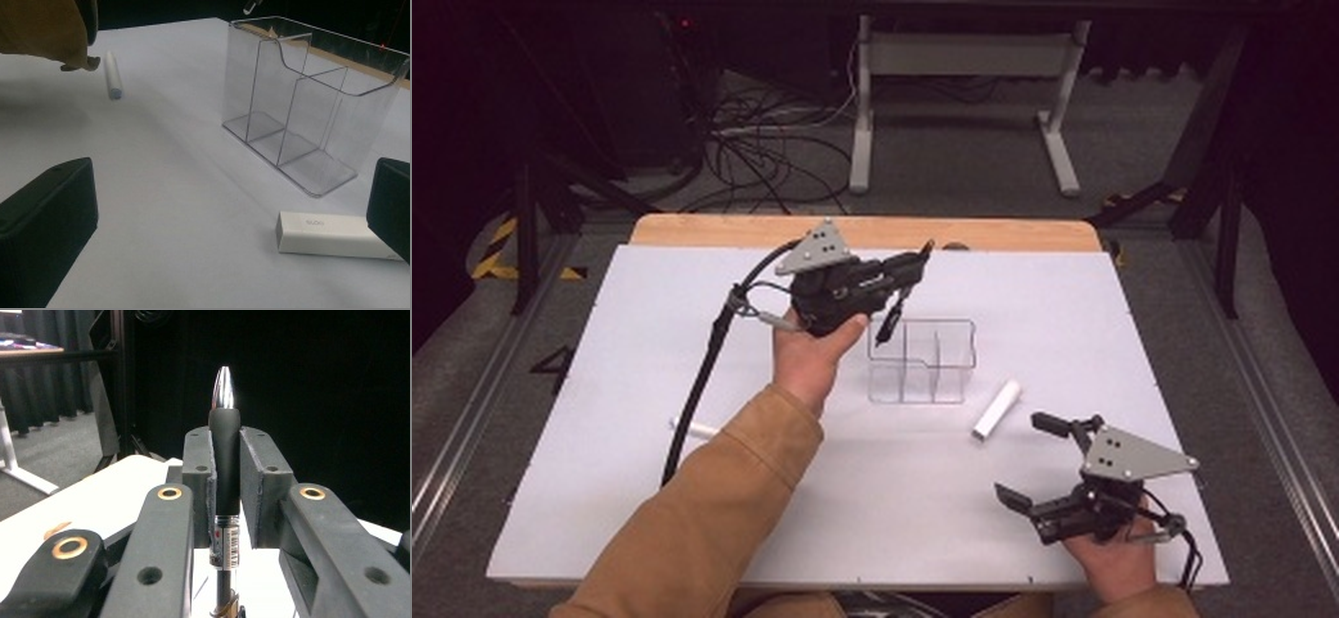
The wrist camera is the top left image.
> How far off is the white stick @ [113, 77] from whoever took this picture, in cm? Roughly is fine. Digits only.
37
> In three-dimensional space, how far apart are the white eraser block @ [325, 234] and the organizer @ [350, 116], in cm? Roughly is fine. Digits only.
7
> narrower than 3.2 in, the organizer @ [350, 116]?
no
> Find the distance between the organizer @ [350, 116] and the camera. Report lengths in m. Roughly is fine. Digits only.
0.18
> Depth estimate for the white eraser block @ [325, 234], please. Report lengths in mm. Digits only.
168
